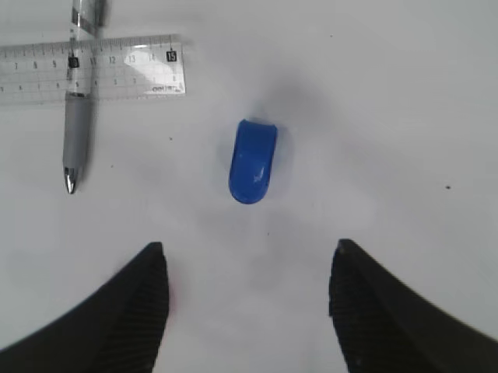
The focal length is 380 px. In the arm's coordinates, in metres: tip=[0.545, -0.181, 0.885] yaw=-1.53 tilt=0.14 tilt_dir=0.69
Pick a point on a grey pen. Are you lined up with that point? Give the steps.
Grey pen: pixel (78, 116)
Going straight down, the gripper lands at: (255, 187)
Error right in the image: about -0.094 m
Error up in the image: about 0.026 m
Image right, in the arm's axes = (cos(yaw), sin(yaw)) = (cos(-1.53), sin(-1.53)) = (0.041, -0.999)
Image up, in the arm's axes = (-sin(yaw), cos(yaw)) = (0.999, 0.041)
Move = error right * image right + error up * image up = -0.094 * (0.041, -0.999) + 0.026 * (0.999, 0.041) = (0.022, 0.095) m
Goal = tip + move = (0.545, -0.181) + (0.022, 0.095) = (0.567, -0.086) m
Distance to move = sqrt(0.022^2 + 0.095^2) = 0.098 m
Lined up (within 0.02 m)? 0.098 >= 0.02, so no
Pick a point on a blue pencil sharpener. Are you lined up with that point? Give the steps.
Blue pencil sharpener: pixel (253, 162)
Going straight down, the gripper lands at: (255, 187)
Error right in the image: about -0.002 m
Error up in the image: about 0.010 m
Image right, in the arm's axes = (cos(yaw), sin(yaw)) = (cos(-1.53), sin(-1.53)) = (0.041, -0.999)
Image up, in the arm's axes = (-sin(yaw), cos(yaw)) = (0.999, 0.041)
Move = error right * image right + error up * image up = -0.002 * (0.041, -0.999) + 0.010 * (0.999, 0.041) = (0.010, 0.002) m
Goal = tip + move = (0.545, -0.181) + (0.010, 0.002) = (0.555, -0.179) m
Distance to move = sqrt(0.010^2 + 0.002^2) = 0.010 m
Lined up (within 0.02 m)? 0.010 < 0.02, so yes
